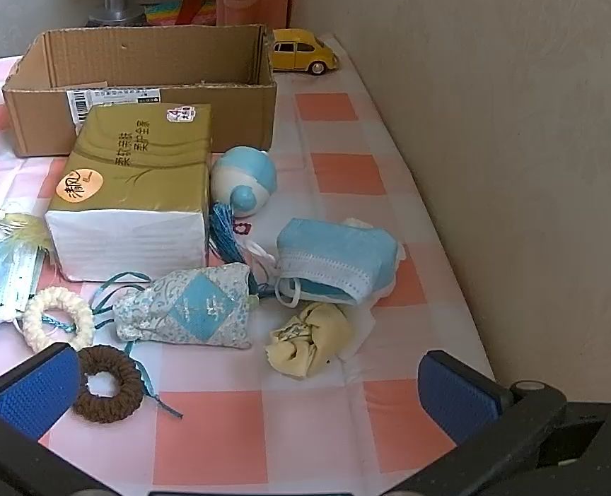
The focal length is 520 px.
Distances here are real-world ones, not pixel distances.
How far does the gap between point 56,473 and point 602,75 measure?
256mm

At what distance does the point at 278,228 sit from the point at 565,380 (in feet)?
0.716

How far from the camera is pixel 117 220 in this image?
0.288 m

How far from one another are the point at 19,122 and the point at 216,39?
0.212 metres

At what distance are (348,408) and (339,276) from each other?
0.073 meters

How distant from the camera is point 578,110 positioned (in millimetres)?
233

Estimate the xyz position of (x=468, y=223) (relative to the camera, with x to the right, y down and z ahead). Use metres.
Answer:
(0.114, -0.016, 0.355)

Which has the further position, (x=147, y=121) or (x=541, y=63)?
(x=147, y=121)

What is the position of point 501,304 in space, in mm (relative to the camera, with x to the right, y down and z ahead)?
(123, 36, 316)

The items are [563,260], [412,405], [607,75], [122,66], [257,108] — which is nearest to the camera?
[607,75]

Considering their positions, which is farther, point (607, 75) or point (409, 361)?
point (409, 361)

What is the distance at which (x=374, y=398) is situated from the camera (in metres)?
0.279

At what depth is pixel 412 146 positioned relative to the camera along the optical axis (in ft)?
1.467

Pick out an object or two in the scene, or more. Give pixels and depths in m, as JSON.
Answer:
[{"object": "patterned sachet", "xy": [195, 307], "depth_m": 0.285}, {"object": "yellow toy car", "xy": [305, 51], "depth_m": 0.554}, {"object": "folded blue mask", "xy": [333, 261], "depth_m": 0.271}, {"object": "brown scrunchie", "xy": [110, 383], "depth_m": 0.267}, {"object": "yellow cloth knot", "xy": [312, 339], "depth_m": 0.279}, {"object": "small blue-white ball", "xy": [245, 180], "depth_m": 0.353}]

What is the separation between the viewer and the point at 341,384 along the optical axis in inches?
11.21

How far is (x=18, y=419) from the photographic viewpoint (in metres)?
0.094

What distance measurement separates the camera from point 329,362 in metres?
0.294

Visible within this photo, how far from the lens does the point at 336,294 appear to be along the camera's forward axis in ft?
0.867
